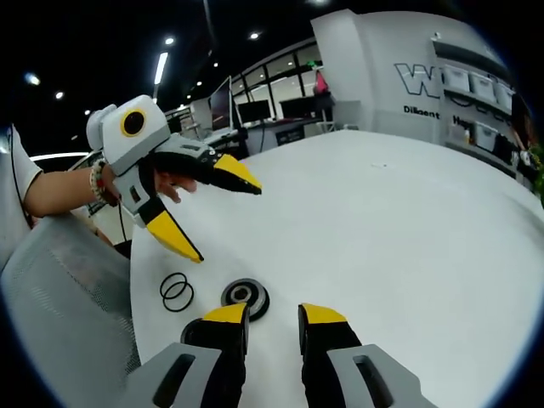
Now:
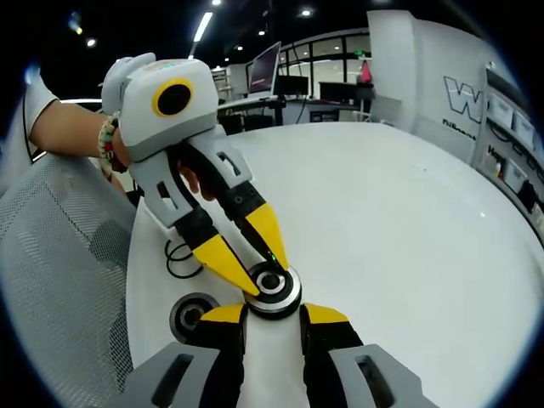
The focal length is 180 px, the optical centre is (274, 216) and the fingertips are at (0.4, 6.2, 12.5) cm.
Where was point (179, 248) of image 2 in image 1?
[172, 287]
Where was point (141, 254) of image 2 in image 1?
[141, 297]
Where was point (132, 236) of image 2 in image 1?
[130, 282]
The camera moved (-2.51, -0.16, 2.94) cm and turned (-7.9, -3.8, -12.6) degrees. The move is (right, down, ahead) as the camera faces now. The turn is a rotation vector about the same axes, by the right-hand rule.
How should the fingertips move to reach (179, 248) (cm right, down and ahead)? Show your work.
In image 1: (172, 287)
Lens distortion: too large to triangulate
Depth ≈ 17.0 cm
Right of the camera ≈ -10.0 cm
Down from the camera ≈ 3.4 cm
Offset = (right, down, depth) - fingertips = (-10.0, 3.4, 17.0) - (0.4, 6.2, 12.5) = (-10.4, -2.8, 4.5) cm
If I closed now, would that point be between the fingertips? no
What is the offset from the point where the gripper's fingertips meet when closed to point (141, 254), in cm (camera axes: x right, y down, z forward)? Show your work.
In image 1: (141, 297)
Lens distortion: too large to triangulate
Depth ≈ 16.2 cm
Right of the camera ≈ -15.2 cm
Down from the camera ≈ 4.4 cm
Offset = (right, down, depth) - fingertips = (-15.2, 4.4, 16.2) - (0.4, 6.2, 12.5) = (-15.6, -1.8, 3.7) cm
If I closed now, would that point be between the fingertips? no
